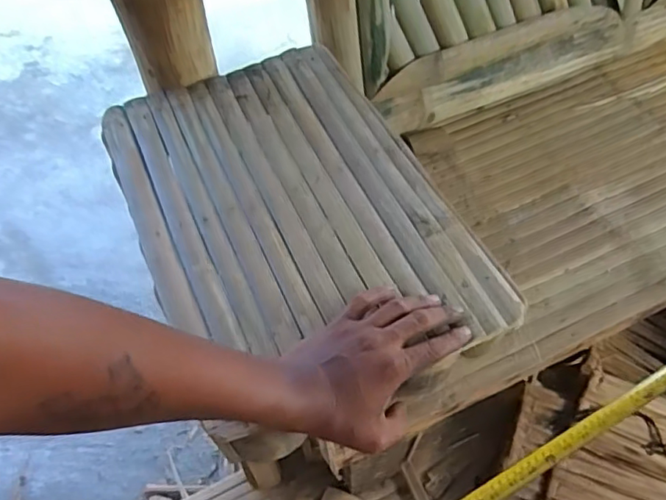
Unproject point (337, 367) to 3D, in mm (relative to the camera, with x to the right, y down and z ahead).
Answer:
(3, 90, 431)

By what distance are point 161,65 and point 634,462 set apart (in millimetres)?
1045

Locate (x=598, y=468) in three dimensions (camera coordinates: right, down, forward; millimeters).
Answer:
(485, 401, 1057)

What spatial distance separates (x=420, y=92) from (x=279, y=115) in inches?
14.19

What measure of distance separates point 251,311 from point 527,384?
80.9 cm

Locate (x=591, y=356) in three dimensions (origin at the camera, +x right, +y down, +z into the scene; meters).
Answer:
(0.520, 0.218, 1.172)

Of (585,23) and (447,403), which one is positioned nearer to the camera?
(447,403)

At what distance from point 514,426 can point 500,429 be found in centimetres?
4.3

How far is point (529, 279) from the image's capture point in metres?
0.841

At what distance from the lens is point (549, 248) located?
87.4 centimetres

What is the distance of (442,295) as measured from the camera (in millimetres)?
513

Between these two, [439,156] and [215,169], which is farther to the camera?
[439,156]

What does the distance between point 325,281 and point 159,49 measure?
338 mm

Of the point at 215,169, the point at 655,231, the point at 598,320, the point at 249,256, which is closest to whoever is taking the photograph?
the point at 249,256

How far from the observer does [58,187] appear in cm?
205.2

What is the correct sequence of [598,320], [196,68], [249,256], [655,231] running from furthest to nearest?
[655,231] → [598,320] → [196,68] → [249,256]

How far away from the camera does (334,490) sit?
3.585 ft

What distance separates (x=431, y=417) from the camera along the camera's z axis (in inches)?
28.82

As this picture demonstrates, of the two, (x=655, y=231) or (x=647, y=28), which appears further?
(x=647, y=28)

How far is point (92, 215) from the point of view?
2043mm

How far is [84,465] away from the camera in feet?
4.844

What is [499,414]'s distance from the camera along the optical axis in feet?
3.914

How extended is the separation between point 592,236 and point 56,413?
81.5 cm
